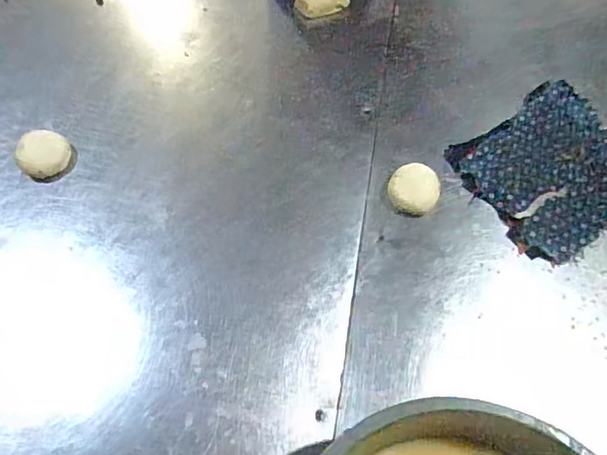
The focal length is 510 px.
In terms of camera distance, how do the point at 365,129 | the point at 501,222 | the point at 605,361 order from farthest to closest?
the point at 365,129
the point at 501,222
the point at 605,361

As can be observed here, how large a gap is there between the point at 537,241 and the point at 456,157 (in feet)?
0.494

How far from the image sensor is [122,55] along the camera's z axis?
0.792 meters

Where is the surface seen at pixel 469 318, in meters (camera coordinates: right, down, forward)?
(0.192, 0.106, 0.599)

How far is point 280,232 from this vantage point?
25.50 inches

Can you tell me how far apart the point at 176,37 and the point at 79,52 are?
6.02 inches

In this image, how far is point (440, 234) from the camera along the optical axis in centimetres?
64.9

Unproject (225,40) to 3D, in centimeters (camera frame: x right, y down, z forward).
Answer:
(-12.2, -29.4, 80.1)

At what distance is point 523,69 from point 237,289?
55.1 centimetres

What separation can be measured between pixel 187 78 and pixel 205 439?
0.501m

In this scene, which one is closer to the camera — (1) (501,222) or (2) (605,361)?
(2) (605,361)

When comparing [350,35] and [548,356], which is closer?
[548,356]

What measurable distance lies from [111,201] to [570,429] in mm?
591

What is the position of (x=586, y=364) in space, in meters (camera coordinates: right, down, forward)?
(0.318, 0.154, 0.583)

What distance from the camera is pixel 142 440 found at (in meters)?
0.530

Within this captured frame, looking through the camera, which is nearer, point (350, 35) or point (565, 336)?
point (565, 336)

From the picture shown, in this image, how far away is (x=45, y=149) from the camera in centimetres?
66.4

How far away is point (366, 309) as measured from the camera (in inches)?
23.82

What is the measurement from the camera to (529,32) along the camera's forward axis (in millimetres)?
828

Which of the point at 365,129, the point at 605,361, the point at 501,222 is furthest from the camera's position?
the point at 365,129

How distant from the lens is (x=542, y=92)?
75.3cm

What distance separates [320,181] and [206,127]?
179 mm

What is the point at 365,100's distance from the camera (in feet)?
2.476
